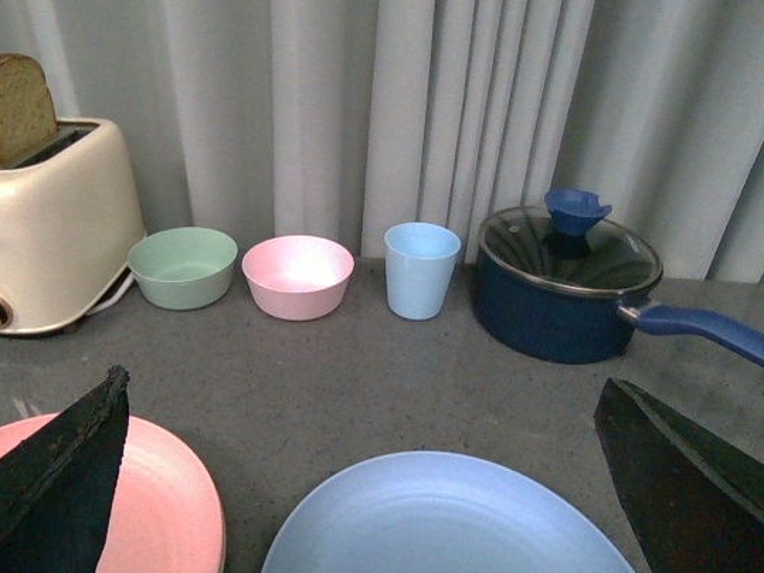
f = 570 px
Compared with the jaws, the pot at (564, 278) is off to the right.
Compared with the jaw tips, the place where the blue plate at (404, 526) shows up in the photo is lower.
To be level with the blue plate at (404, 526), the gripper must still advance 16.1 cm.
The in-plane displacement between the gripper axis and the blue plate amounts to 5.3 cm right and 26.5 cm down.
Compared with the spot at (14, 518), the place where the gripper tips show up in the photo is higher.
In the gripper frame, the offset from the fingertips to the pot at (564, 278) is 21.1 cm right, 18.4 cm down and 34.5 cm forward.
